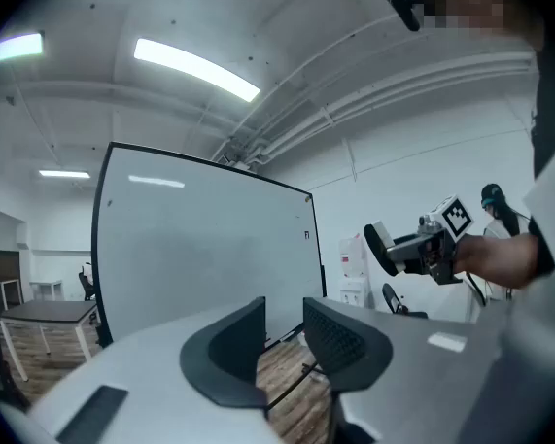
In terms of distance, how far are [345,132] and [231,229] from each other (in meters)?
2.252

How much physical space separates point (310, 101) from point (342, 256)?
2.315 meters

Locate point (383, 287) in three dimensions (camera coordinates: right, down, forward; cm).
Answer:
(111.2, 67.9, 125.9)

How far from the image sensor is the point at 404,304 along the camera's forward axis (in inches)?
48.31

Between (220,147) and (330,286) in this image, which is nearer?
(330,286)

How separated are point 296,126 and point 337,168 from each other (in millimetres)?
820

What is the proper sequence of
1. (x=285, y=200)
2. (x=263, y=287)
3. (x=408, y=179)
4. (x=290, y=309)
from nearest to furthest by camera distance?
(x=263, y=287) → (x=290, y=309) → (x=285, y=200) → (x=408, y=179)

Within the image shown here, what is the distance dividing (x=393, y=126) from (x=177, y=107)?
120.72 inches

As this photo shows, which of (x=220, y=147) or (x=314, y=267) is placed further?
(x=220, y=147)

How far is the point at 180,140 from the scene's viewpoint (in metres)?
2.398

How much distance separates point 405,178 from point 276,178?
2132mm

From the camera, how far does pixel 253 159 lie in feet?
8.290

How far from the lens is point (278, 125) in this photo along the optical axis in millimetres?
2325

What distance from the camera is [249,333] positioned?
7.5cm

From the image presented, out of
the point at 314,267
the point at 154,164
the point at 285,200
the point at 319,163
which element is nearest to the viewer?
the point at 154,164

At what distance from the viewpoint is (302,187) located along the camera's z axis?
7.811ft

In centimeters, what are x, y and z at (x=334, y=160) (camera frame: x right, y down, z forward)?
(84.9, -91.8, 202.0)

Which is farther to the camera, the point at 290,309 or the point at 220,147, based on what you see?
the point at 220,147

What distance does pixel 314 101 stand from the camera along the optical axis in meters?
1.869

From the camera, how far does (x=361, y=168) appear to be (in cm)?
175.1

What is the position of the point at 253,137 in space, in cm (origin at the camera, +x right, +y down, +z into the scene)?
(-43.6, -152.0, 242.2)

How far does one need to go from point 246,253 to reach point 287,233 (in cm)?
30.8

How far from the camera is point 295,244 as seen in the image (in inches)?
35.52
